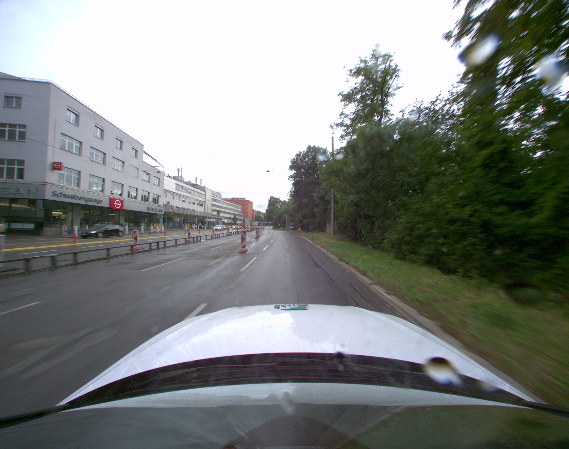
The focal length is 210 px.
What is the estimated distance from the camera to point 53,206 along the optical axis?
79.4 ft

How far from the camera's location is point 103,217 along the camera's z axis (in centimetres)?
3196

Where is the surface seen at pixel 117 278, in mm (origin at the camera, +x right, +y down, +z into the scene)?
(-5135, 1628, 6379)

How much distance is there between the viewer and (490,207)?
6554mm

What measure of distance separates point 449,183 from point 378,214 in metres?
2.88

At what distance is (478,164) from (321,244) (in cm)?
921

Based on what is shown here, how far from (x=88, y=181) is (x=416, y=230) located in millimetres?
38991

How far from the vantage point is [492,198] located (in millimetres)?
6242

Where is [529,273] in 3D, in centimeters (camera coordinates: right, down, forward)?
(622, 128, 550)

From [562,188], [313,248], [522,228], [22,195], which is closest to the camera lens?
[562,188]

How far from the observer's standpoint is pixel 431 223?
714cm

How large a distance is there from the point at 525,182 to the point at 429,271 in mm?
3744

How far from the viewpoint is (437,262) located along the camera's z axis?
24.0 feet

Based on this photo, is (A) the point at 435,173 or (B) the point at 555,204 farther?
(A) the point at 435,173

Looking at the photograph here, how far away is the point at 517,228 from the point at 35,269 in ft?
49.3

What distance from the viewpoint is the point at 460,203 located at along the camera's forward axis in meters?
7.03

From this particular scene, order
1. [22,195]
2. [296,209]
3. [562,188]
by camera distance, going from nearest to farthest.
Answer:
[562,188] → [22,195] → [296,209]

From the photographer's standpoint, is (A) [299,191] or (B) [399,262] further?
(A) [299,191]

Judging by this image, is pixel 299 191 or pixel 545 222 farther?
pixel 299 191

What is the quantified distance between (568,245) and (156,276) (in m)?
10.8

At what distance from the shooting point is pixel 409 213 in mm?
8510

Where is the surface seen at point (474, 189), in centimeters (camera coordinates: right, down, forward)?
(626, -111, 716)

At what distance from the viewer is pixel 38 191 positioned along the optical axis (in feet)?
76.2
